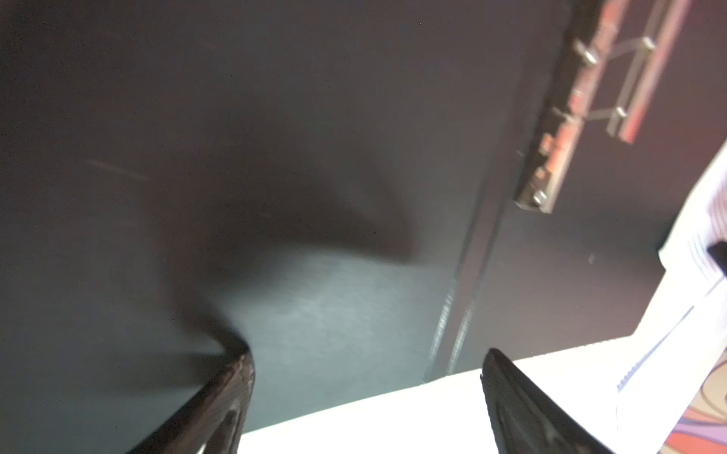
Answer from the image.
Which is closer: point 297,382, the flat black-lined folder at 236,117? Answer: the flat black-lined folder at 236,117
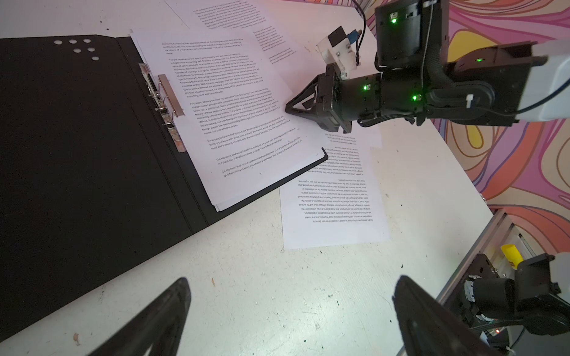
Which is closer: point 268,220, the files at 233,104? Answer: point 268,220
